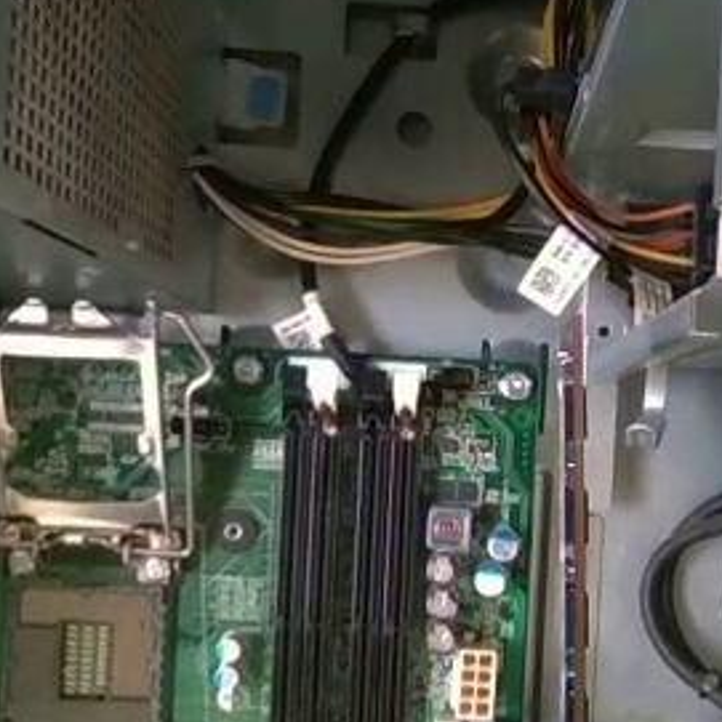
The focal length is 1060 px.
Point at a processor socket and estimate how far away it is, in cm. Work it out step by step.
Position in the image: (89, 656)
Edges: (9, 656), (161, 665)
Apparent size = sqrt((161 - 9)^2 + (665 - 656)^2) = 152 px
True size ≈ 4.0 cm
Depth = focal length * true size / apparent size = 1060 * 4.0 / 152 = 27.9 cm
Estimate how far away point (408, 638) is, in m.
0.279
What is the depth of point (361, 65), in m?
0.296
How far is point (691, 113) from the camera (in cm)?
21.5
